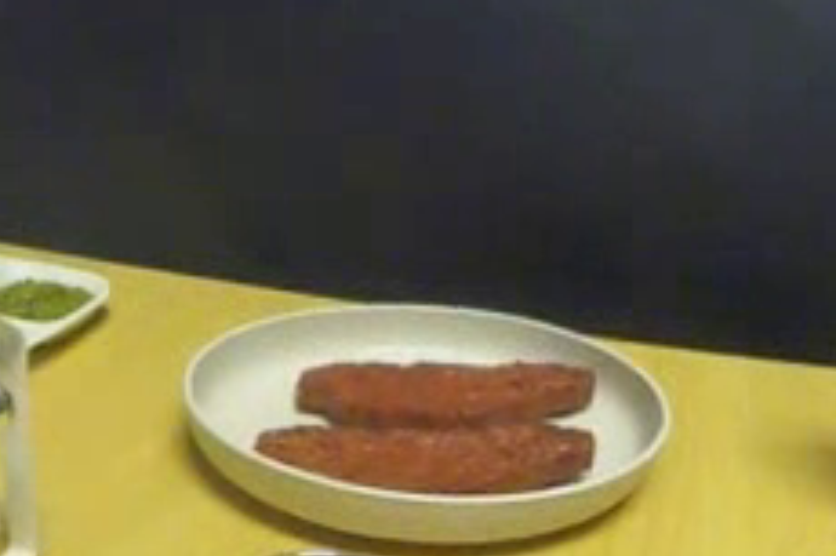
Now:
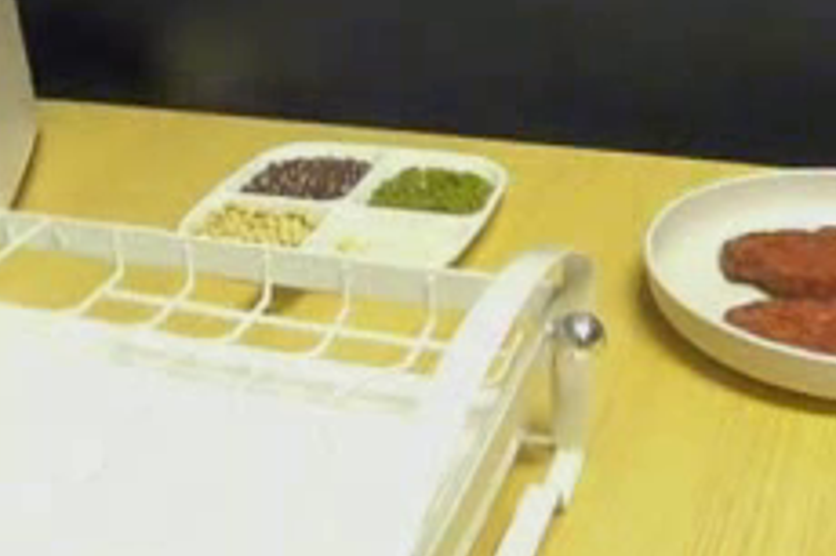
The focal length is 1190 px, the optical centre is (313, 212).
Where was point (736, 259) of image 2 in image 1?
[310, 388]
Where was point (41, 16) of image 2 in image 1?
out of view
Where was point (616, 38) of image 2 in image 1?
[268, 166]
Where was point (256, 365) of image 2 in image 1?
out of view
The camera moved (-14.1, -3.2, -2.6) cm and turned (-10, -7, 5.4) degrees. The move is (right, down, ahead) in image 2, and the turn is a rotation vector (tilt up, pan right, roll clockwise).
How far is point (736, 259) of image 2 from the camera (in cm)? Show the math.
In image 1: (310, 388)
Lens distortion: too large to triangulate
Estimated depth ≈ 53.0 cm
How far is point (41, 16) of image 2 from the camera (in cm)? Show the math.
In image 1: out of view, so can't triangulate
Estimated depth ≈ 86.9 cm
